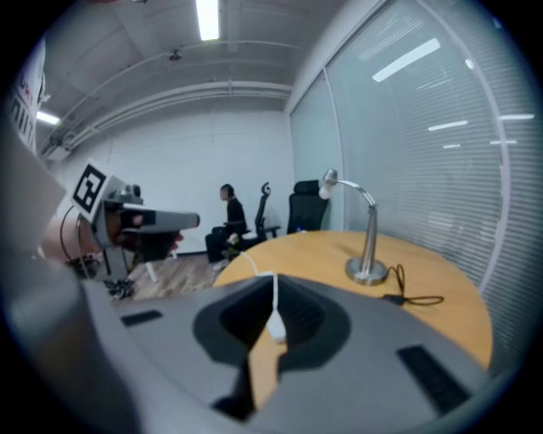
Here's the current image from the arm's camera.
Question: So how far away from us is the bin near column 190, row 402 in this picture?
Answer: I don't see any bin in this image.

Question: is there a lamp here
Answer yes or no.
Answer: yes

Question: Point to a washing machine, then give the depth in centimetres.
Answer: The camera can't see the washing machine from here.

